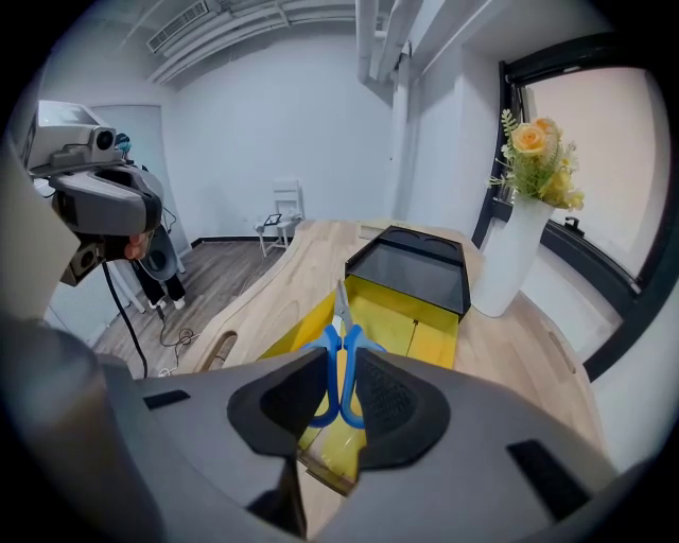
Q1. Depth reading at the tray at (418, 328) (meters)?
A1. 0.24

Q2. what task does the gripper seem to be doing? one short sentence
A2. It seems to be putting scissors into, or taking them out of, an open yellow box on the table.

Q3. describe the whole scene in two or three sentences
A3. A gripper holds blue-handled scissors over an open yellow box with a dark lid on a light wood table. A white vase of orange and yellow flowers stands to the right by a black-framed window. Behind are white walls, exposed pipes, a small white chair and, at left, another grey device with a person partly visible behind it.

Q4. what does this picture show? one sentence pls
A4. A fisheye wrist view of a gripper holding blue-handled scissors above an open yellow box on a wooden table, with a vase of flowers beside it.

